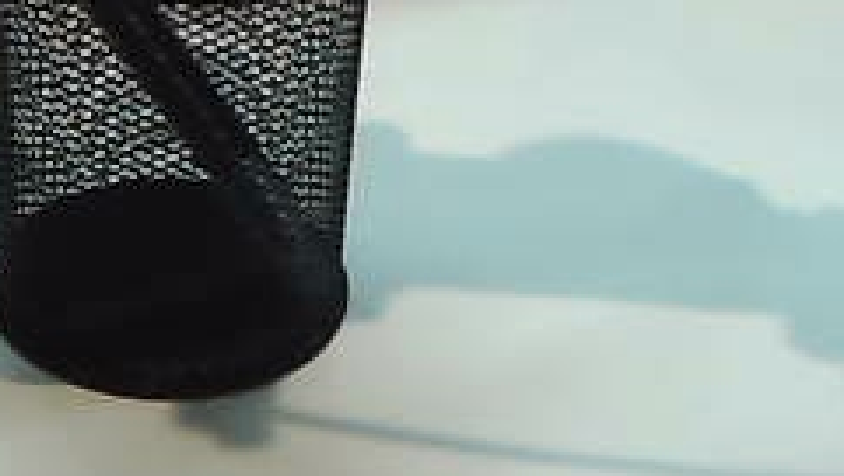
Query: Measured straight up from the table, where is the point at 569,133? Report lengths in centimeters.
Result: 0.0
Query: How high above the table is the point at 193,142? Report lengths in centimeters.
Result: 5.9
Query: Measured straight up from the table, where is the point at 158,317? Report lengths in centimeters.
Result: 1.6
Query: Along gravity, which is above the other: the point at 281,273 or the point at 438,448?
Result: point at 281,273
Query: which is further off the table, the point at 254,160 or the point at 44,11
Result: point at 44,11
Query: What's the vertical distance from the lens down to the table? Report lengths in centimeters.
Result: 22.0
